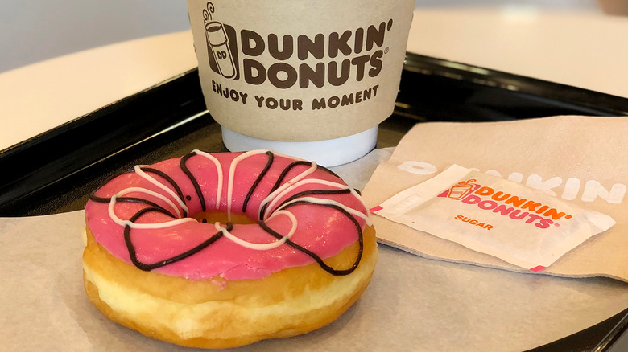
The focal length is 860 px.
between the sugar packet at (494, 218) and the donut at (225, 249) which is further from camera Answer: sugar packet
Next: overall length of the donut at (225, 249). (in cm) Roughly is fine. Number only. Answer: 8
How long is the sugar packet at (494, 218) in cm? Roughly is fine. Number only. Answer: 8
